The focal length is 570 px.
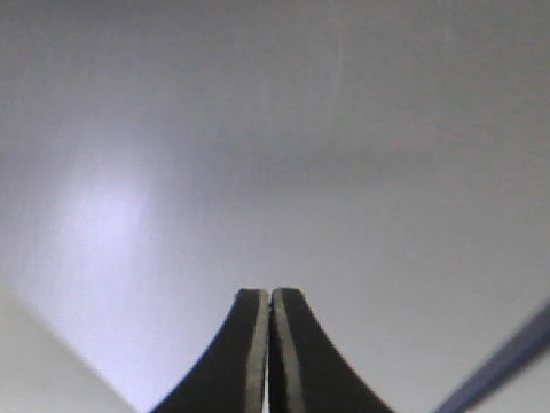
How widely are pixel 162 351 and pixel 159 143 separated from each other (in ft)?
0.76

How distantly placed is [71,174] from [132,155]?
3.0 cm

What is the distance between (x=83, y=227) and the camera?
0.27 meters

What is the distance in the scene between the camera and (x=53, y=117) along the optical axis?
204 millimetres

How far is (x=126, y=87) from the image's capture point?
19.1cm

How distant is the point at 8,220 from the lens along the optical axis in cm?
25.9

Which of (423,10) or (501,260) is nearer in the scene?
(423,10)

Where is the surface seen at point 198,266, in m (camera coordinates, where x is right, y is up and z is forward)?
(-0.040, -0.031, 0.296)

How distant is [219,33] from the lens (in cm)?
17.4

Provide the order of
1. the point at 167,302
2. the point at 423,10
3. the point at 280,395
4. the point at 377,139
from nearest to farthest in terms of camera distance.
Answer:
the point at 280,395, the point at 423,10, the point at 377,139, the point at 167,302

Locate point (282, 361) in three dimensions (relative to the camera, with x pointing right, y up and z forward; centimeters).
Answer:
(0.1, -2.5, 9.1)

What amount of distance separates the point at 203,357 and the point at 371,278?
8.94 inches

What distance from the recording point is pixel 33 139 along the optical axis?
0.21 meters

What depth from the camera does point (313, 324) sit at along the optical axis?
100 mm

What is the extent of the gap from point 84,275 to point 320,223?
0.445 ft

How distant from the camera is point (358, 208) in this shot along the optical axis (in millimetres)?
250

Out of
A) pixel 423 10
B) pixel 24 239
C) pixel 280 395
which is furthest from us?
pixel 24 239

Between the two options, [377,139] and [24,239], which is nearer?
[377,139]

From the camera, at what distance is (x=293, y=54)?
0.18m

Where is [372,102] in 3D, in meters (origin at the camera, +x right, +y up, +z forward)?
(0.034, 0.036, 0.196)

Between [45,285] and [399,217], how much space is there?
0.19 meters

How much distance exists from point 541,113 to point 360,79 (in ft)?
0.22

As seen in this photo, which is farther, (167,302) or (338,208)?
(167,302)
